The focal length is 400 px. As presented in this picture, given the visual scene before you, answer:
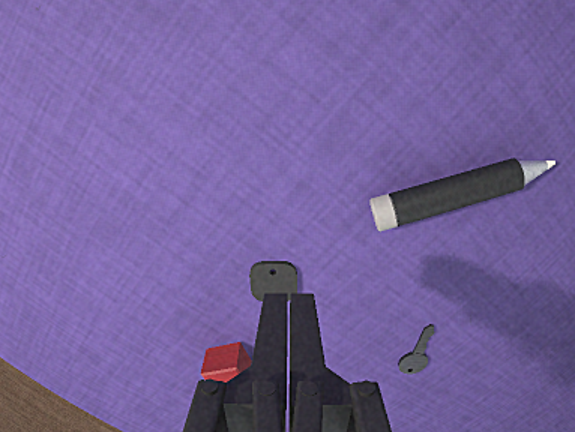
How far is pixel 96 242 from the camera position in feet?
0.741

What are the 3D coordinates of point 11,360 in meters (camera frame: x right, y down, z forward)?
(-0.247, 0.130, 0.286)

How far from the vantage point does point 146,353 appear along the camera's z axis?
0.268 metres

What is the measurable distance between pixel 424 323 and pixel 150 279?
178 mm

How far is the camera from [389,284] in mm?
236

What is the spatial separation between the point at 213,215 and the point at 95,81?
0.096 metres

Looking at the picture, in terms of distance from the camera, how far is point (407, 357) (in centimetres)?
26.2

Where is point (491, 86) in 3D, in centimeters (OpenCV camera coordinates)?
(10.4, -6.6, 18.0)

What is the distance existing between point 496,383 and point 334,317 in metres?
0.165

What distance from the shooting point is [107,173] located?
0.205 m

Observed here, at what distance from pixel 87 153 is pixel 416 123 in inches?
6.85

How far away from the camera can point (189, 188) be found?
20.9 centimetres

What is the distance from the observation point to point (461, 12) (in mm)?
164

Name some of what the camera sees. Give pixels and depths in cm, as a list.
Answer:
- cube (224, 362): 24.4 cm
- key (272, 279): 23.1 cm
- marker (454, 192): 19.0 cm

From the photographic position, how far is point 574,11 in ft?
0.516
